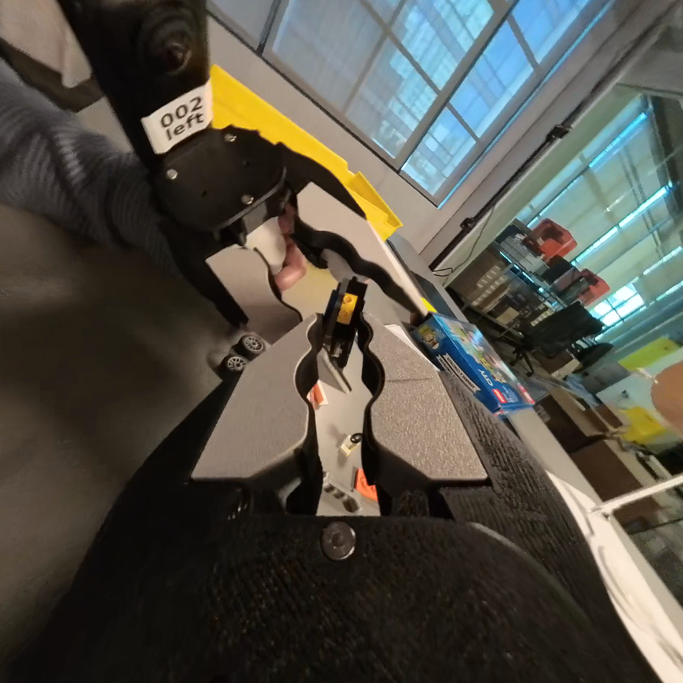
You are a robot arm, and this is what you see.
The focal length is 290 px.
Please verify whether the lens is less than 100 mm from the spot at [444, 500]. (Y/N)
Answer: Y
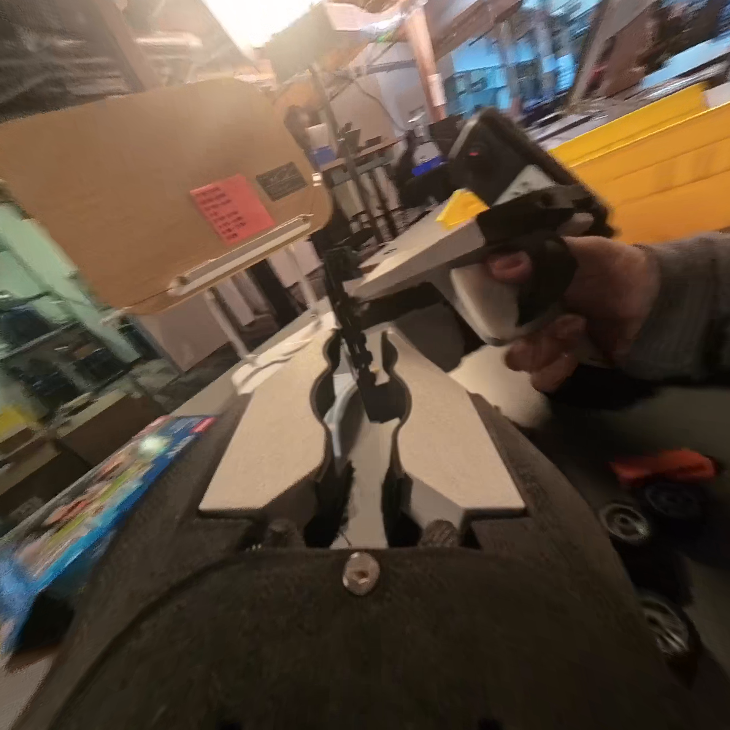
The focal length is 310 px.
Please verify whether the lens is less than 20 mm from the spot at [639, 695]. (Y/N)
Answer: N
